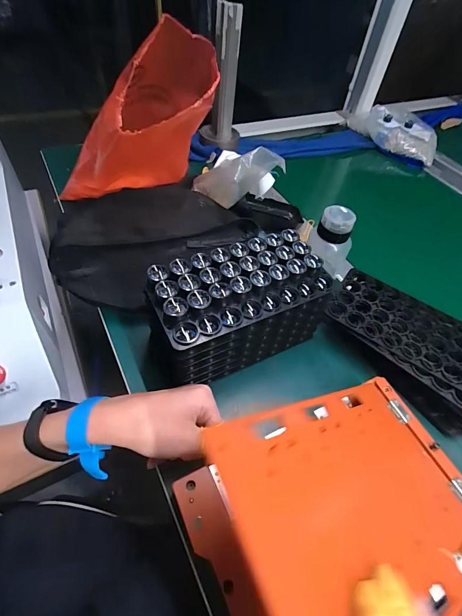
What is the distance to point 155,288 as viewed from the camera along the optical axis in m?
0.32

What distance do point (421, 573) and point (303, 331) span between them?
0.25 meters

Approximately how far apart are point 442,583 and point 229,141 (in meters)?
0.76

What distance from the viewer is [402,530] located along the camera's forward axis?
0.24m

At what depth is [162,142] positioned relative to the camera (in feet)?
1.71

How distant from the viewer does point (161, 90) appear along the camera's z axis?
0.50m

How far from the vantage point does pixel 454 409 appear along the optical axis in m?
0.37

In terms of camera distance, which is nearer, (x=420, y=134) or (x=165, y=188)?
(x=165, y=188)

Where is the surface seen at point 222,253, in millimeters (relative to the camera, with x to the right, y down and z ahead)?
(-9, -61, 359)

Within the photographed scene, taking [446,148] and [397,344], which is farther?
[446,148]

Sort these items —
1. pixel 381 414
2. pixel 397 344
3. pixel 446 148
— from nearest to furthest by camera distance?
pixel 381 414, pixel 397 344, pixel 446 148

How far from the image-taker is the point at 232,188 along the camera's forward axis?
554mm

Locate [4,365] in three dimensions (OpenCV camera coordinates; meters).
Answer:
(-0.310, 0.078, 0.458)

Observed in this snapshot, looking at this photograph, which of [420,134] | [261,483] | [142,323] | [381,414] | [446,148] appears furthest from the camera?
[446,148]

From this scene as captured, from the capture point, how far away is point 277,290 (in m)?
0.35

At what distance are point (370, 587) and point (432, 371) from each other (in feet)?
0.80

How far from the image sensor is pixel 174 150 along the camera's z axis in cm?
54.5

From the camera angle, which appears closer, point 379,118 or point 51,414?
point 51,414

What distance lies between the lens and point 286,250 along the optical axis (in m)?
0.37

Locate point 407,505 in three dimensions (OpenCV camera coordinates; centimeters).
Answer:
(14.0, 15.6, 25.8)

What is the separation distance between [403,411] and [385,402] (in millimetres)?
20

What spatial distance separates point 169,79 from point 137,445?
0.49 meters

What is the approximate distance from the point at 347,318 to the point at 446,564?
236 millimetres
